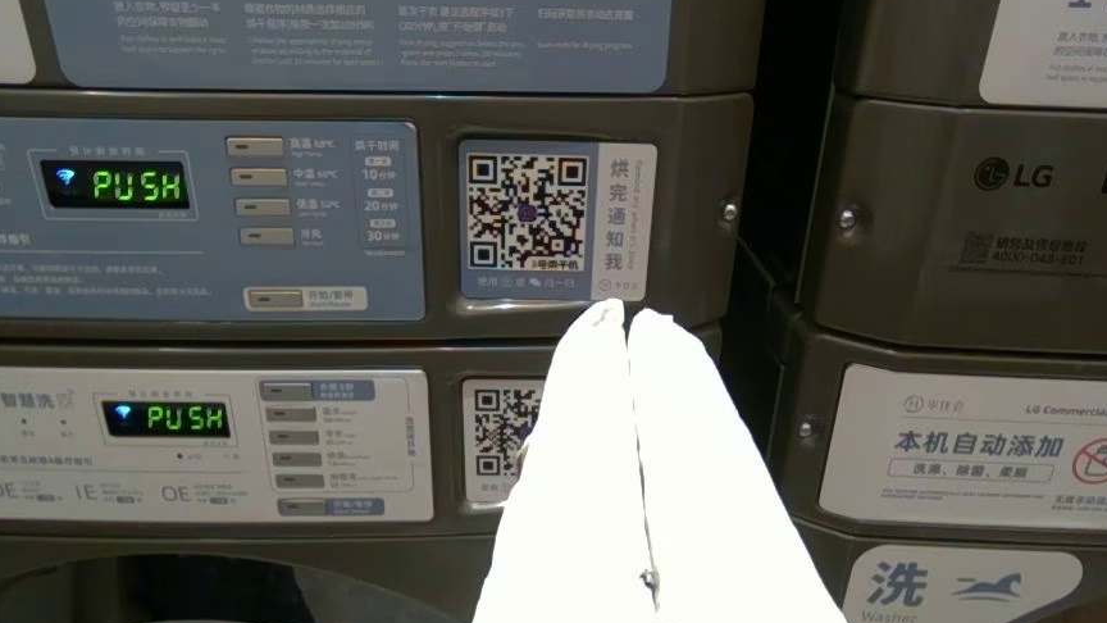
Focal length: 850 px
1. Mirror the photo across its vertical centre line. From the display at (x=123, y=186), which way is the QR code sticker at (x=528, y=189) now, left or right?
Left.
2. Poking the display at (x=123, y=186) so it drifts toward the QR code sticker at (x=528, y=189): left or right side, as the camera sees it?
Left.
